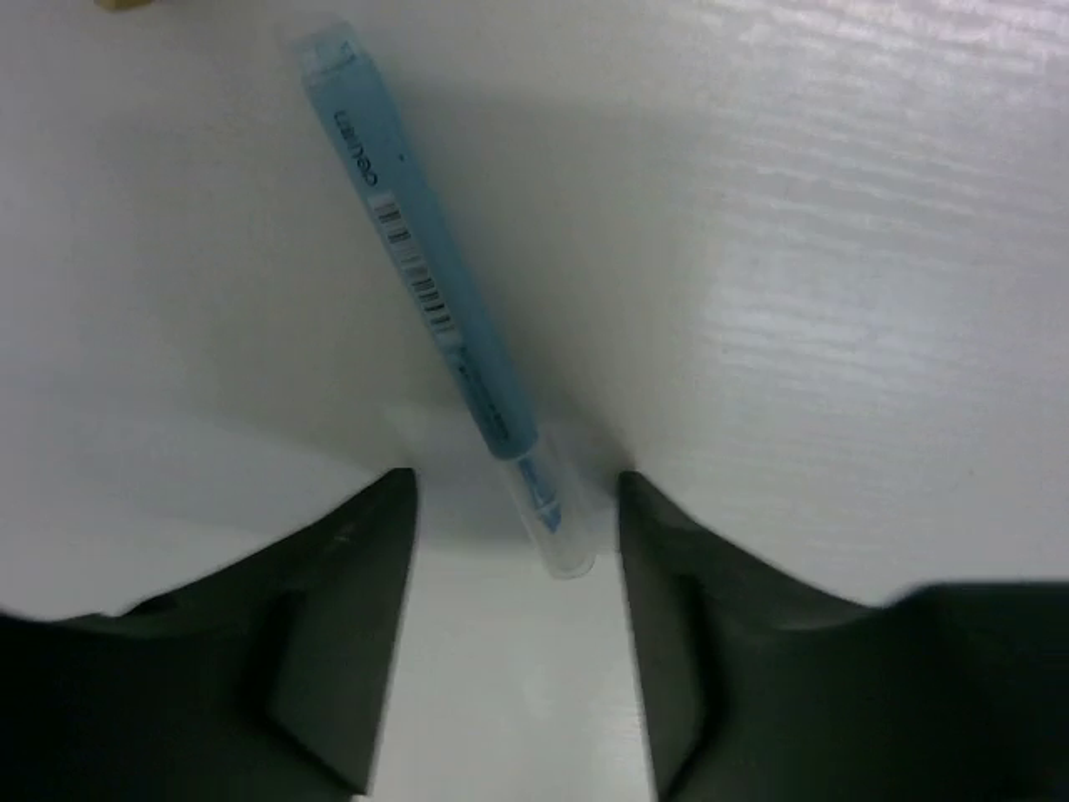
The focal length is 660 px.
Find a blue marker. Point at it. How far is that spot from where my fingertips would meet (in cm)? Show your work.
Where the fingertips would meet: pixel (513, 481), depth ≈ 14.9 cm
Blue marker: pixel (343, 82), depth ≈ 9.8 cm
Ahead = object depth − fingertip depth = 9.8 − 14.9 = -5.1 cm
Right of the fingertips ≈ -2.4 cm
Down from the fingertips ≈ -6.6 cm
Total distance = √(ahead² + right² + down²) = √((-5.1)² + (-2.4)² + (-6.6)²) = 8.7 cm
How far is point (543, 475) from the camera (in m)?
0.143
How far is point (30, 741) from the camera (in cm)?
4.1
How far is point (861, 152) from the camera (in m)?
0.103
